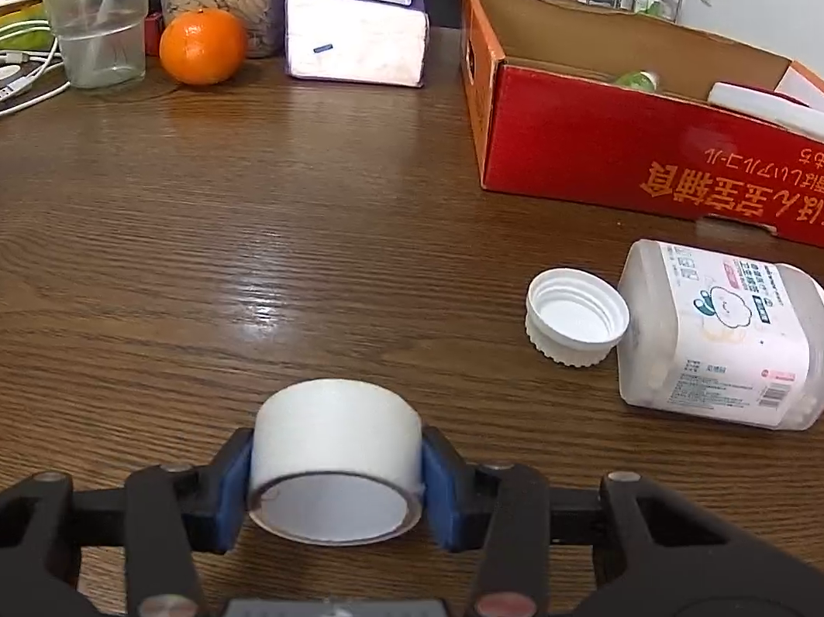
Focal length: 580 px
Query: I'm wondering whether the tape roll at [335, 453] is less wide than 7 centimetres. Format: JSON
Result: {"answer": true}
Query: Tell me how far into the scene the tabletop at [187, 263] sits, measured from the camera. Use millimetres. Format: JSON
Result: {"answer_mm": 244}
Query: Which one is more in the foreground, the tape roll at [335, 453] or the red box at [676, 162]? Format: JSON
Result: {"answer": "tape roll"}
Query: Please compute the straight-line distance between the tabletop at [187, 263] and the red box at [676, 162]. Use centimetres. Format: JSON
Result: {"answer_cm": 24.7}
